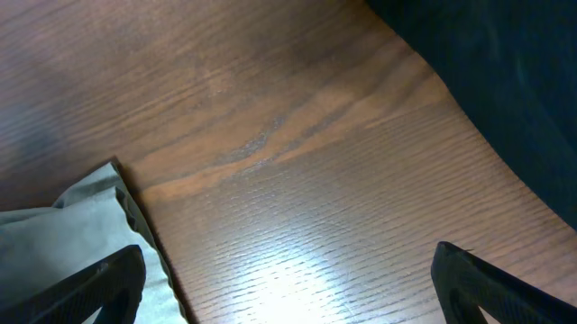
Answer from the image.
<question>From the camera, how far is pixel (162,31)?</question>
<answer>Approximately 9.5 in</answer>
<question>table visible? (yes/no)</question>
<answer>Yes</answer>
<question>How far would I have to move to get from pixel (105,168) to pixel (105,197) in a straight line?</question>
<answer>Approximately 1.0 in</answer>
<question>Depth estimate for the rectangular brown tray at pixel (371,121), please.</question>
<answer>Not in the image</answer>
